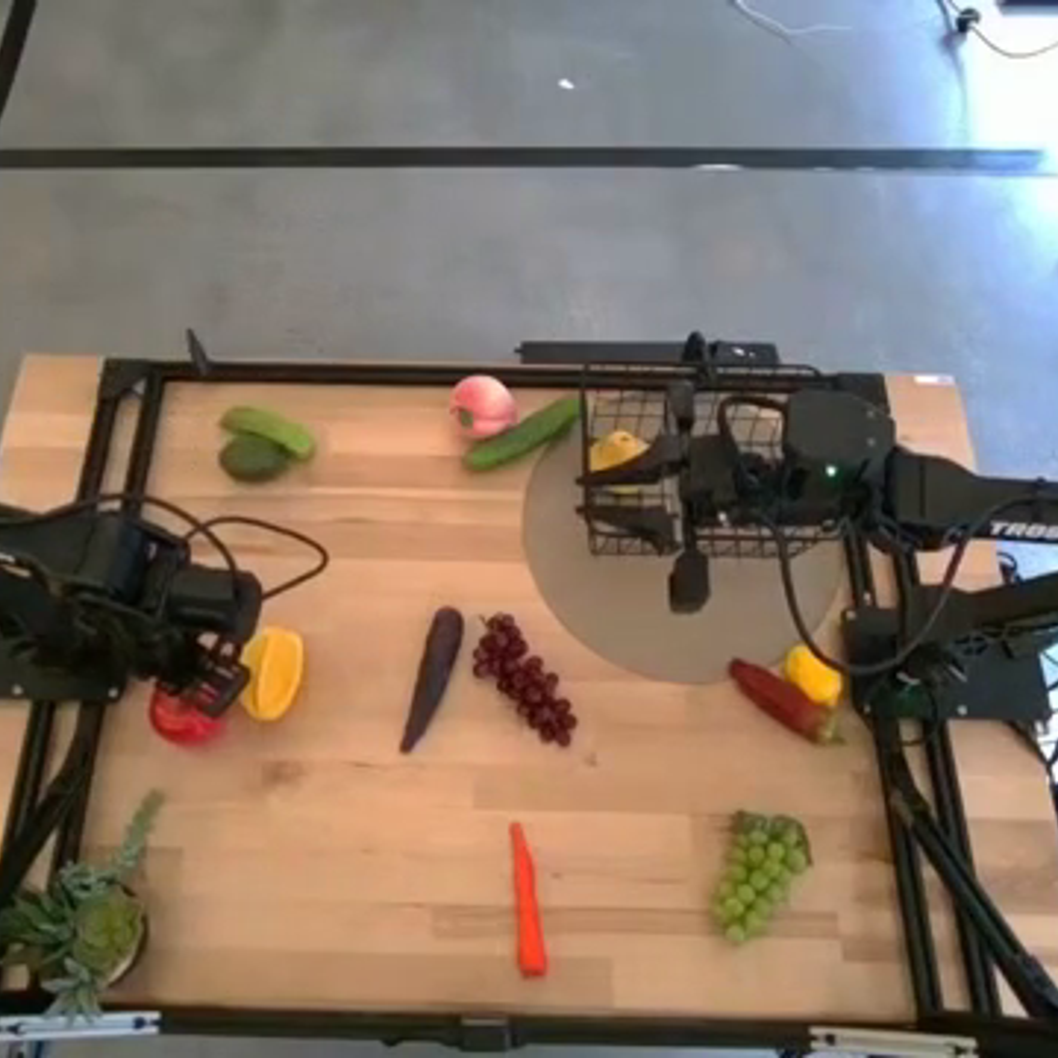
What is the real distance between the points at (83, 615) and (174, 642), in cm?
11.1
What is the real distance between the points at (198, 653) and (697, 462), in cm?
50.2
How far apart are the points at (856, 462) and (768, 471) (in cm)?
7.9
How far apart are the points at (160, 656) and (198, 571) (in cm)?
11.0
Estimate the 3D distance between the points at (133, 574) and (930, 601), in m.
0.736
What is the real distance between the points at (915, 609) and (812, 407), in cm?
36.5
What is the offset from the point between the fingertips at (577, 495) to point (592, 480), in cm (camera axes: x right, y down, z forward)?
1.2, -1.2, -0.3
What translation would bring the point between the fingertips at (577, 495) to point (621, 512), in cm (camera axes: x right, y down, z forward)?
3.3, 1.5, -2.0
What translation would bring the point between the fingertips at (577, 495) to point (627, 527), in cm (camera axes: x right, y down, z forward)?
4.1, 2.7, -0.3
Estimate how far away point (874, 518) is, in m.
0.694
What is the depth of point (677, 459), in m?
0.749
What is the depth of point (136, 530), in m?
0.750
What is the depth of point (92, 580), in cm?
72.1
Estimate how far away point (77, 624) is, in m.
0.896
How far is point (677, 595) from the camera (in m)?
0.710
